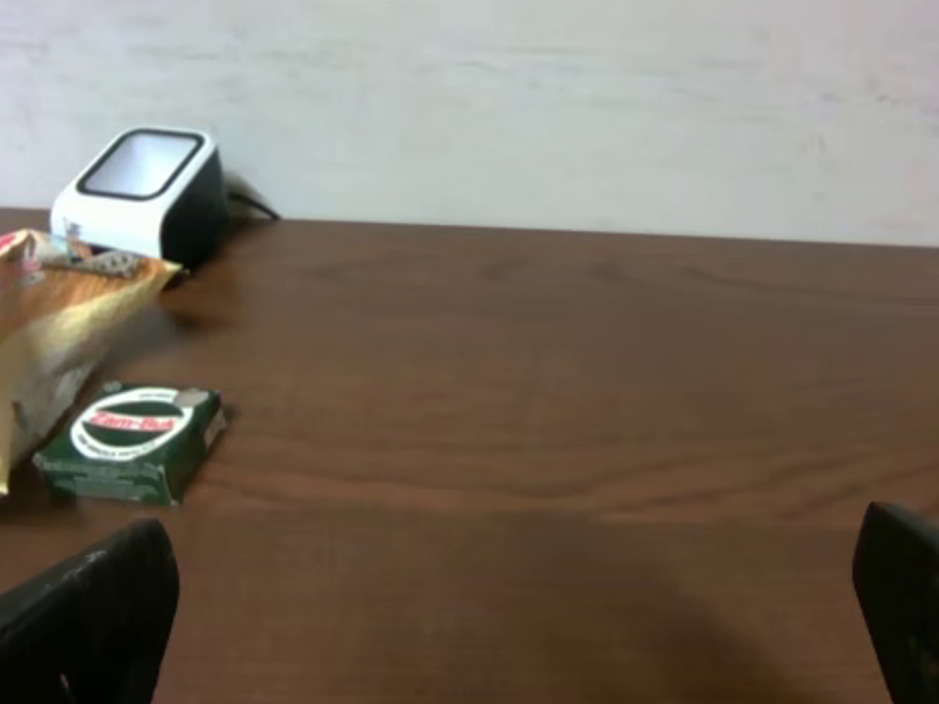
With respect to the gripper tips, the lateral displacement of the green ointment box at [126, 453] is 177 mm left.
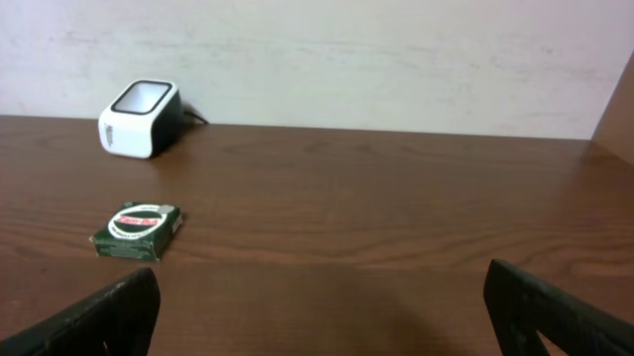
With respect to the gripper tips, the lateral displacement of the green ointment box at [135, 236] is 176 mm left.
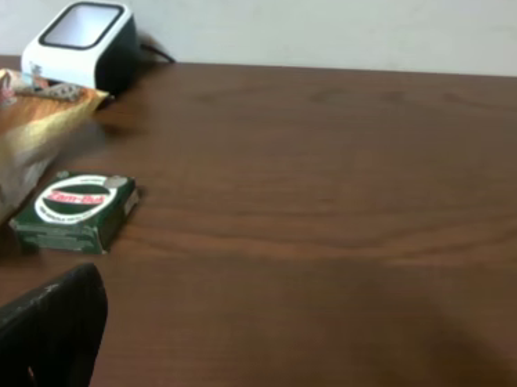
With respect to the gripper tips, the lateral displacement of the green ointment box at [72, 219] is 177 mm left.
